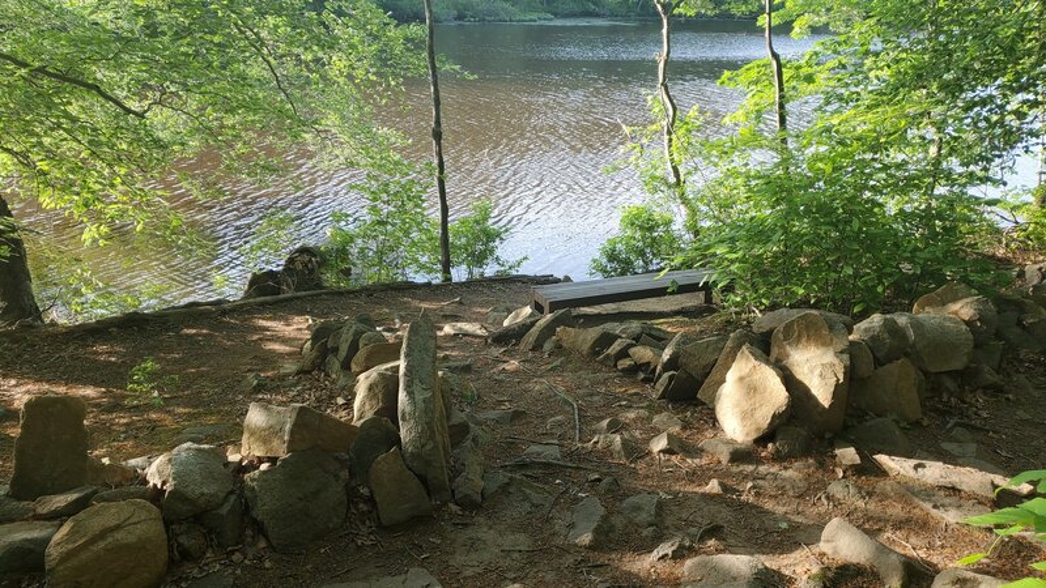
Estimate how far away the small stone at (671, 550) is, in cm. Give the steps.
Opposite edges: (650, 559), (692, 543)
True size ≈ 24.0 cm
Apparent size = √((692 − 650)² + (559 − 543)²) = 45 px
Focal length ≈ 680 px
Distance = focal length × true size ÷ apparent size = 680 × 24.0 ÷ 45 = 362.7 cm
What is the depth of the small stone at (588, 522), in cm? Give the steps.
Opposite edges: (589, 496), (589, 547)
True size ≈ 29.1 cm
Apparent size = 547 − 496 = 51 px
Distance = focal length × true size ÷ apparent size = 680 × 29.1 ÷ 51 = 388.0 cm
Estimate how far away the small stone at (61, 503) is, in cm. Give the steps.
Opposite edges: (32, 508), (97, 492)
True size ≈ 33.6 cm
Apparent size = √((97 − 32)² + (508 − 492)²) = 67 px
Distance = focal length × true size ÷ apparent size = 680 × 33.6 ÷ 67 = 341.0 cm
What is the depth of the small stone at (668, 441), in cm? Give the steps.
Opposite edges: (648, 444), (683, 444)
True size ≈ 24.1 cm
Apparent size = 683 − 648 = 35 px
Distance = focal length × true size ÷ apparent size = 680 × 24.1 ÷ 35 = 468.2 cm
